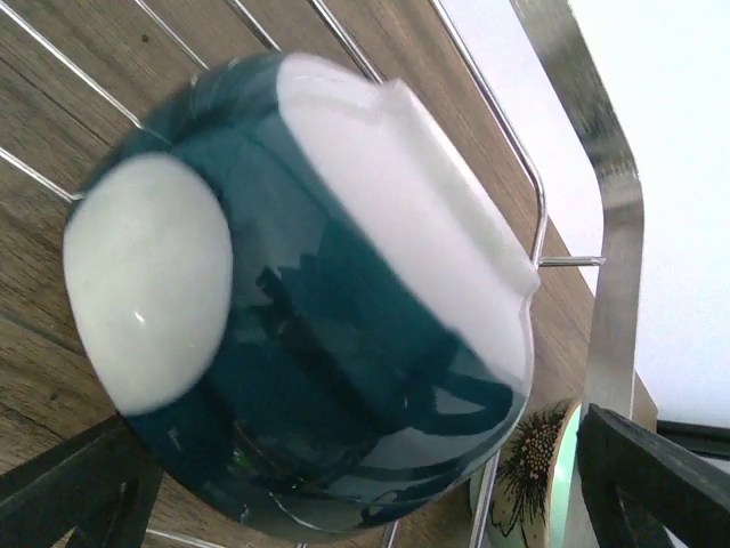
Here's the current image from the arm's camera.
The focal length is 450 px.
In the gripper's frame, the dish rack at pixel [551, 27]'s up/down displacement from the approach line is 8.2cm up.
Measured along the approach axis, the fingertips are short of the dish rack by 8.0cm.
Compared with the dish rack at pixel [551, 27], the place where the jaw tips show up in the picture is lower.
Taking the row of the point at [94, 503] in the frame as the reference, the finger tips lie above it.
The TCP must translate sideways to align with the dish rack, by 5.4cm right.
